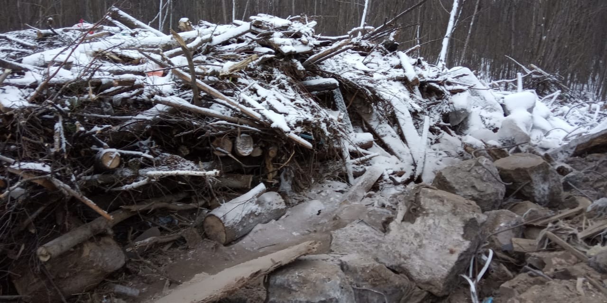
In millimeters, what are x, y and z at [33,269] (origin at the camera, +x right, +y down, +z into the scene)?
(-1893, 826, 2785)

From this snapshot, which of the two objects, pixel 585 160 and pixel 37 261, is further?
pixel 585 160

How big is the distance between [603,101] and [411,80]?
676 centimetres

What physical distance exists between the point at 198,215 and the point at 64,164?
126cm

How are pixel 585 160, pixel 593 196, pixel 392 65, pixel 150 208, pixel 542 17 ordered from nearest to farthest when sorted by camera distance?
pixel 150 208 → pixel 593 196 → pixel 585 160 → pixel 392 65 → pixel 542 17

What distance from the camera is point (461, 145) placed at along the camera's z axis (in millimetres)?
5977

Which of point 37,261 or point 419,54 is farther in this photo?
point 419,54

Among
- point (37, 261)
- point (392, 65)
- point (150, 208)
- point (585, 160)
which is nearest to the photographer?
point (37, 261)

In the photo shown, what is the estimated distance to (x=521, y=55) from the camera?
1112cm

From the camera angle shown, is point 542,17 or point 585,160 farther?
point 542,17

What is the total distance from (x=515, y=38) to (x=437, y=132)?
6.91 m

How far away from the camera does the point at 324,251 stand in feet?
11.0

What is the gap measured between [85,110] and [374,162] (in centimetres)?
341

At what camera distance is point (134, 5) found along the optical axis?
11.7 m

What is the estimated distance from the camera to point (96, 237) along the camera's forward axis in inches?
123

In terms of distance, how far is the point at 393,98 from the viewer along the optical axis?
19.1 feet

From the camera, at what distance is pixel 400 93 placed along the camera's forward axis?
5.99m

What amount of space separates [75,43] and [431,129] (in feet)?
16.2

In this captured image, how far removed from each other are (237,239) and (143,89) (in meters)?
1.63

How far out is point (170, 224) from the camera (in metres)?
3.76

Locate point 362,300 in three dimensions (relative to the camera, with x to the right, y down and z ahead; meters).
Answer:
(0.39, 1.00, 2.65)

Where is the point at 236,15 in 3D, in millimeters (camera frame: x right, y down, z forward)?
(-2170, -4393, 12844)

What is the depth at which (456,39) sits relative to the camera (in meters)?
11.7
